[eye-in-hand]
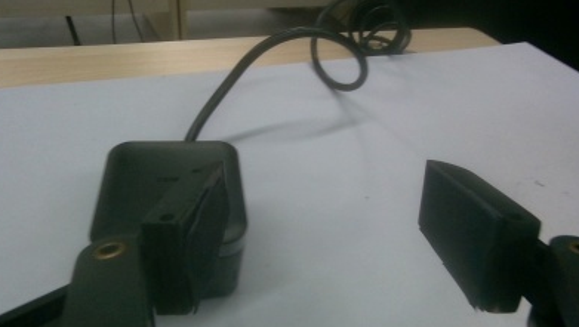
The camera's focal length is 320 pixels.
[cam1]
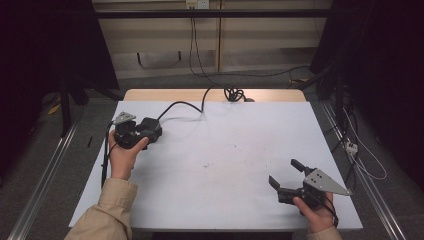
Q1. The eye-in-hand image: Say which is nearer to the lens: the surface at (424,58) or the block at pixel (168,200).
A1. The block at pixel (168,200) is closest.

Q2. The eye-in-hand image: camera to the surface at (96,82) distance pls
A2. The camera is 26.7cm from the surface at (96,82).

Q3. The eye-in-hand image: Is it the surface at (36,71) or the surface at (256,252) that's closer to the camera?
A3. The surface at (256,252) is closer.

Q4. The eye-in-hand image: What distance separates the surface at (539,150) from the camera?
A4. Its depth is about 32.2cm.

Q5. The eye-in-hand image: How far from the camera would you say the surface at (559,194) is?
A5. That's 27.9cm.

